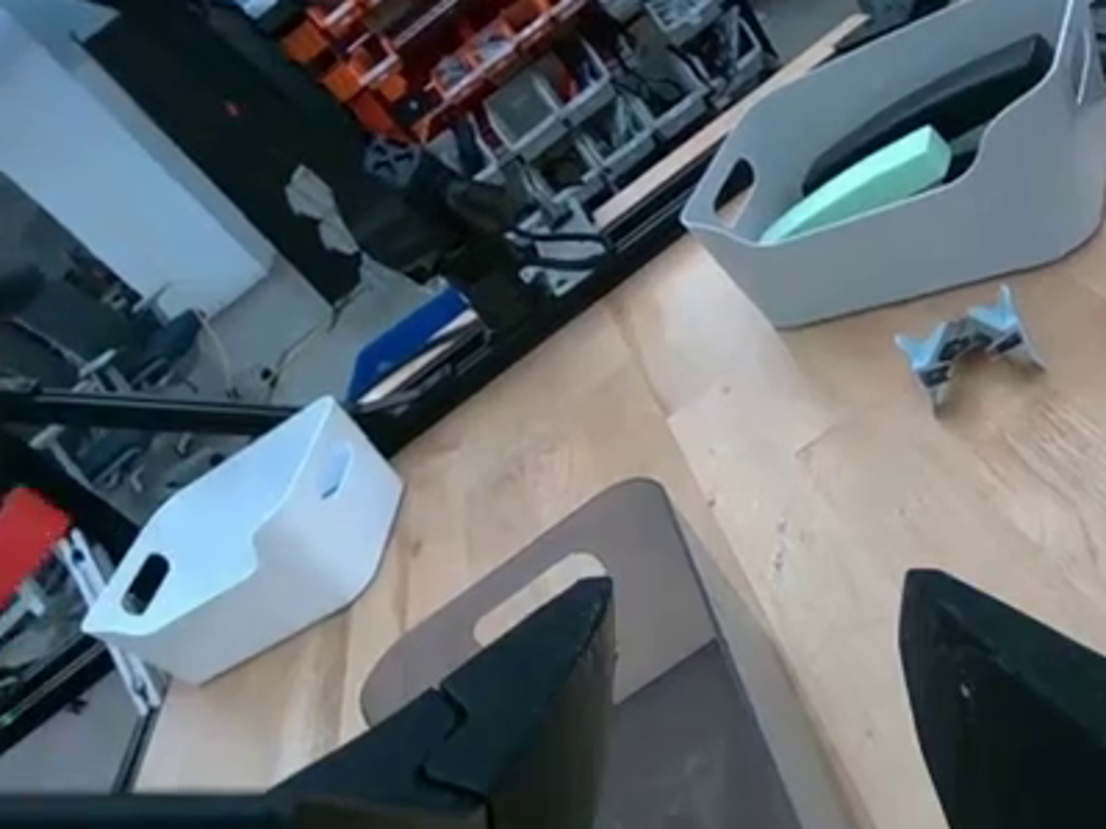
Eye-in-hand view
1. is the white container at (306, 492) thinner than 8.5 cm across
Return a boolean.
False
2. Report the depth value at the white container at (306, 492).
Somewhere near 21.8 in.
